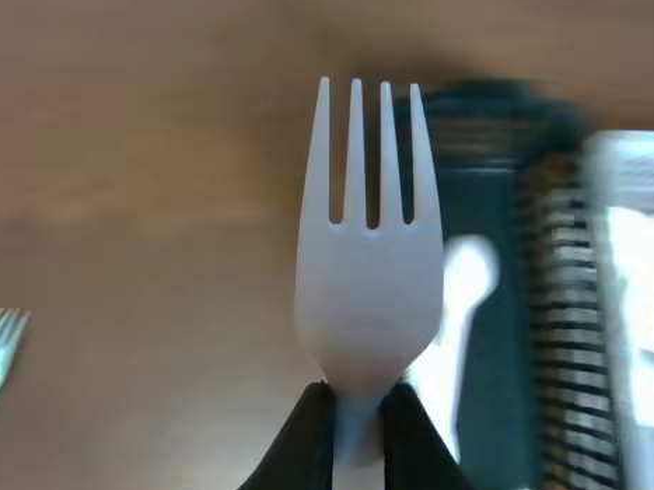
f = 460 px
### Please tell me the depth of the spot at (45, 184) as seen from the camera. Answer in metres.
~0.33 metres.

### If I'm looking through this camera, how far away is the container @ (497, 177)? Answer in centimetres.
~34 centimetres.

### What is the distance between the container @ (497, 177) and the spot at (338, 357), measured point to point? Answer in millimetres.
~297 millimetres.

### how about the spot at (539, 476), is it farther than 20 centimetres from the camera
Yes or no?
Yes.

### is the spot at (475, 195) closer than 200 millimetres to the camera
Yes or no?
No.

